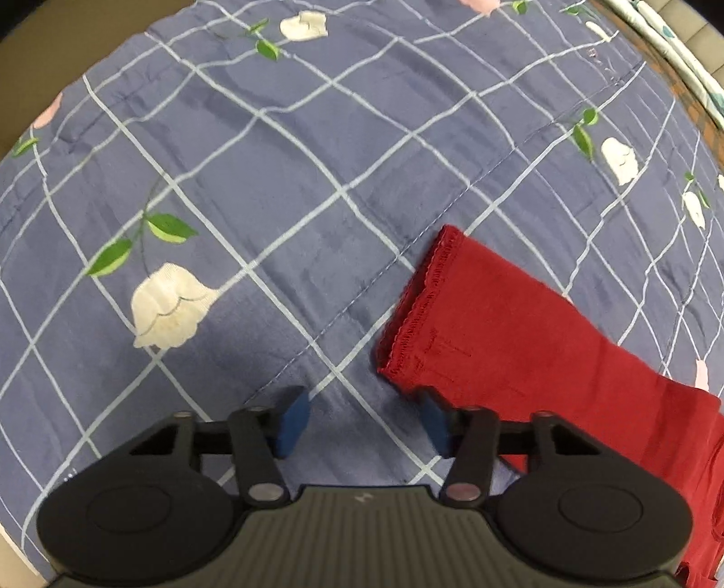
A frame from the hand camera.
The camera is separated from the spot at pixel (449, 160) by 18 cm.
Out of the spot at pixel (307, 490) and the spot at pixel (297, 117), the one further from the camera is the spot at pixel (297, 117).
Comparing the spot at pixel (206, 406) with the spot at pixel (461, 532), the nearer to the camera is the spot at pixel (461, 532).
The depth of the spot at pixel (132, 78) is 15 cm.
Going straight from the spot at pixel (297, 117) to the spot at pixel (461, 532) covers 20 cm.
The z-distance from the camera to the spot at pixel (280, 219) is 16 cm.
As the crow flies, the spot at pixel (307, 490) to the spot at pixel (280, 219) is 13 cm.
